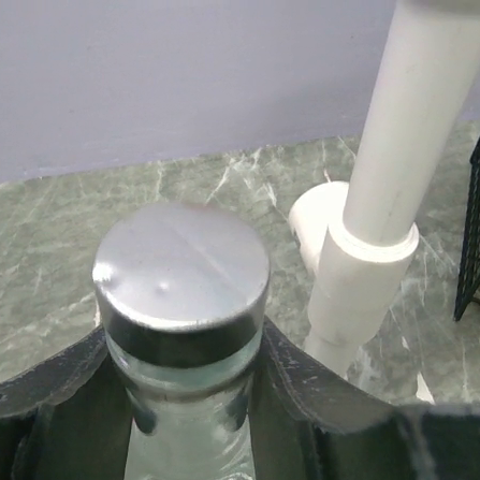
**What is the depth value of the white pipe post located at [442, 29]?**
0.109 m

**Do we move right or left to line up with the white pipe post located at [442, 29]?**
right

